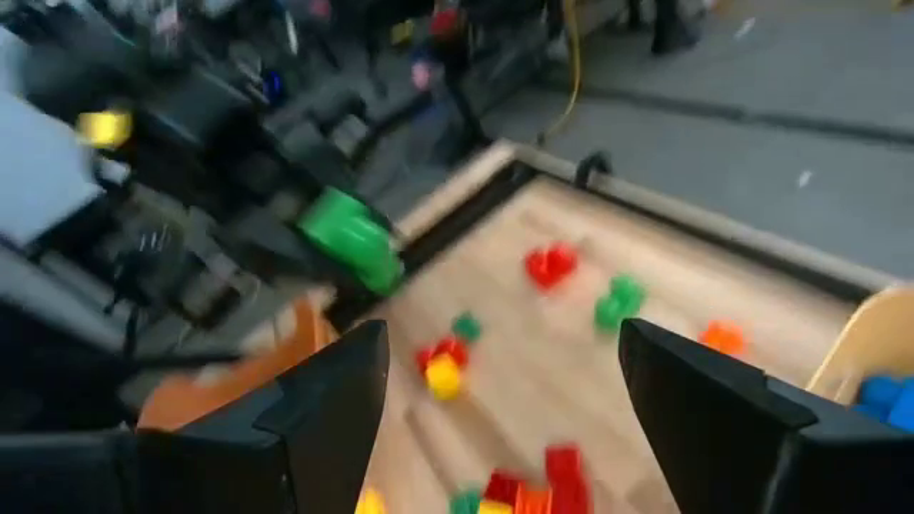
If the items were listed from top to bottom as they appear in the image, would the blue block near (880, 387) come after the red block near (503, 486)?
No
If y counts upward from the bottom of the image, does min(y of the red block near (503, 486), y of the blue block near (880, 387)) equal the y of the red block near (503, 486)?
Yes
To drag the blue block near (880, 387) away from the red block near (503, 486), should I pull it leftward in the picture?
No
If the blue block near (880, 387) had been mistakenly moved to exactly where the red block near (503, 486) is, which way would it need to go back in the image, left or right?
Right
